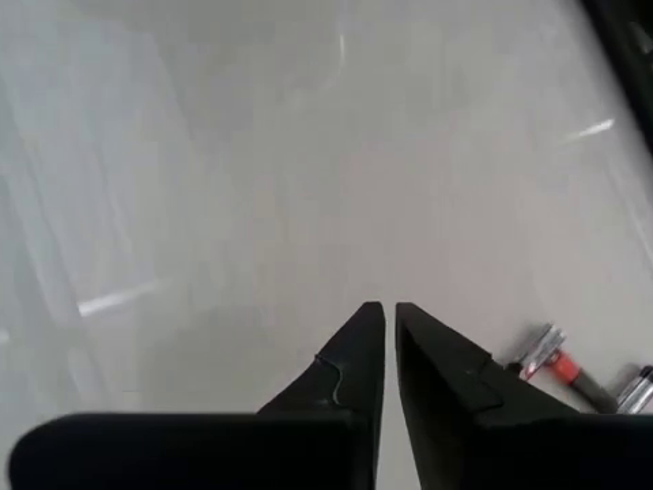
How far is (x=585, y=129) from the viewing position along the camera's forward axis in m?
0.304

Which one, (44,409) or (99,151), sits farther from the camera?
(99,151)

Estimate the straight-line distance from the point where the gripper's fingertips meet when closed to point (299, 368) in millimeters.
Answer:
138

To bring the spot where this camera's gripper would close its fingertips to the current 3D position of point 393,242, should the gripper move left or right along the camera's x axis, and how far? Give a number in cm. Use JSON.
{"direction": "right", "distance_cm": 2.5}

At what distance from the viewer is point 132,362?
22.0 centimetres

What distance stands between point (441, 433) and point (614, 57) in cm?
35.4

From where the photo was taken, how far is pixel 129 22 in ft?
0.829

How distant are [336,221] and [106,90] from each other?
5.65 inches

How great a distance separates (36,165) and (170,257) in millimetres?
81

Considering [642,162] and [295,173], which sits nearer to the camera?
[295,173]

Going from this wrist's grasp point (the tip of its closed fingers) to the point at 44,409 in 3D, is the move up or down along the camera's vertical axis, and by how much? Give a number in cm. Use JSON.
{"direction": "down", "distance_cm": 5.7}

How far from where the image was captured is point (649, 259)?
0.966 feet

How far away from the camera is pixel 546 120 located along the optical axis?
299 mm

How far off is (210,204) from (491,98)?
19.7 cm

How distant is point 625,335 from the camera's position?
0.279m

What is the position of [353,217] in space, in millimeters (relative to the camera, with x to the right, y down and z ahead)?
(16, -16, 257)

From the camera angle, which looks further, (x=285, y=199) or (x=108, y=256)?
(x=285, y=199)

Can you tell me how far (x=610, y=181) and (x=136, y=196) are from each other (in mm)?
305

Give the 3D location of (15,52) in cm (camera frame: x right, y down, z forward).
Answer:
(-16.3, -10.1, 23.7)

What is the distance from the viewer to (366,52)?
0.280m

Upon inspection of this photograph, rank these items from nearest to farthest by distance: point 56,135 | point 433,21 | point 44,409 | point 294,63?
point 44,409 → point 56,135 → point 294,63 → point 433,21

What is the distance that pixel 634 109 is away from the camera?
31.2cm

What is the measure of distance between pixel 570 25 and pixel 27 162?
366 millimetres

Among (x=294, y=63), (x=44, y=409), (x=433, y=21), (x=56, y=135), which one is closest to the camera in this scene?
(x=44, y=409)

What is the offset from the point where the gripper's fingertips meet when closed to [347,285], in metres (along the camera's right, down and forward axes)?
(-0.003, 0.003, 0.141)

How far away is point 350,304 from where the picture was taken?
24.7cm

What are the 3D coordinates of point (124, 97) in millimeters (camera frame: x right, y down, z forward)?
(-110, -80, 244)
